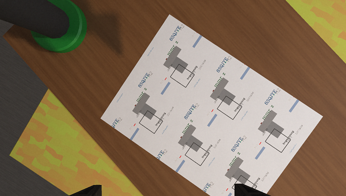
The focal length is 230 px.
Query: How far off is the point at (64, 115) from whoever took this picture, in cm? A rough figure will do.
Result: 40 cm
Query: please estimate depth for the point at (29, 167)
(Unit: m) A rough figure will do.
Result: 0.41 m
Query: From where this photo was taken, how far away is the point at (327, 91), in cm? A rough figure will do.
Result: 36 cm
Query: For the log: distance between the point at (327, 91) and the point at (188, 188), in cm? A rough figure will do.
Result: 27 cm
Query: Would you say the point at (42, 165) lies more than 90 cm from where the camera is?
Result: No
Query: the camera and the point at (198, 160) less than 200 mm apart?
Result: No
